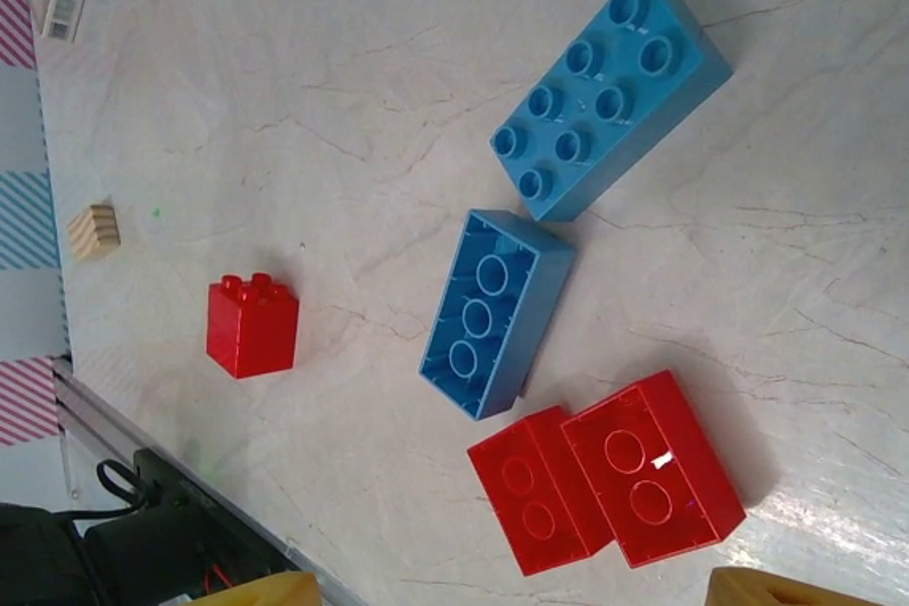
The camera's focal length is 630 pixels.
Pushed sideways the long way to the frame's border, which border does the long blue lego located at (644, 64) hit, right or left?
Left.
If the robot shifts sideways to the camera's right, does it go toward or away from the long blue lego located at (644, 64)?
Toward.
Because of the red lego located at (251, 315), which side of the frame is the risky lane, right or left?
Left.
